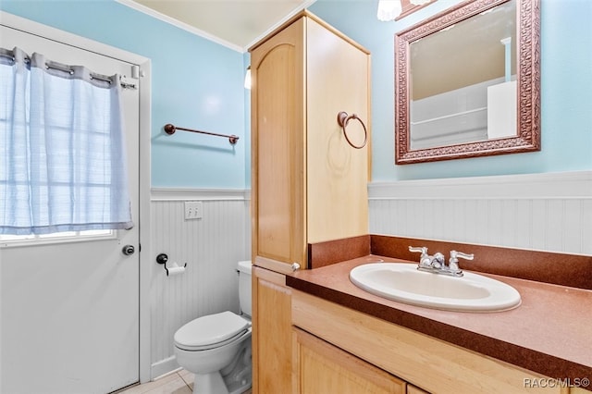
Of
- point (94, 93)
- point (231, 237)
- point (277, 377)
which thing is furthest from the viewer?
point (231, 237)

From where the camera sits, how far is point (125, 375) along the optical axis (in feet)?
5.44

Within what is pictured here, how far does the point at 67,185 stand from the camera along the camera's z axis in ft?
4.70

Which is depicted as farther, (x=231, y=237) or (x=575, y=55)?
(x=231, y=237)

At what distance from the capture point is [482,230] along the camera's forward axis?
1082 millimetres

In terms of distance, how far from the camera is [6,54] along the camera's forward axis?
50.8 inches

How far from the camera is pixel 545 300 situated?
2.58 feet

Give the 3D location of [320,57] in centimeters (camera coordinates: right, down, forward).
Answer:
(11, -60, 119)

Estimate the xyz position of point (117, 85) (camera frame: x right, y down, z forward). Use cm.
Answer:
(-103, -64, 159)

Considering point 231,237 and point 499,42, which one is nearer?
point 499,42

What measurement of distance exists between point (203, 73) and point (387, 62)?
52.3 inches

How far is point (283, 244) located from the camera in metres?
1.22

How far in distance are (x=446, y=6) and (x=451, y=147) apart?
614mm

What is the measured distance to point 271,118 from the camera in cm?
129

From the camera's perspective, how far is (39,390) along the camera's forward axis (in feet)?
4.61

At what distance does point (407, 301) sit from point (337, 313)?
0.77ft

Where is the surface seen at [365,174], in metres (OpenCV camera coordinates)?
(0.36, -0.12, 1.41)

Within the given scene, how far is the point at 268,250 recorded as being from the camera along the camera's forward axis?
51.4 inches

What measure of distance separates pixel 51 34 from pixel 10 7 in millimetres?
169

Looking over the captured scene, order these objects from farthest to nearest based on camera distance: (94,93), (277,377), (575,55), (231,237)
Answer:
(231,237) → (94,93) → (277,377) → (575,55)

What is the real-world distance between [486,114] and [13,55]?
2.11m

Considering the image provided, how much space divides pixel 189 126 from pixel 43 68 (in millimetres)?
776

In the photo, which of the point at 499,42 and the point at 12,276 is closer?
the point at 499,42
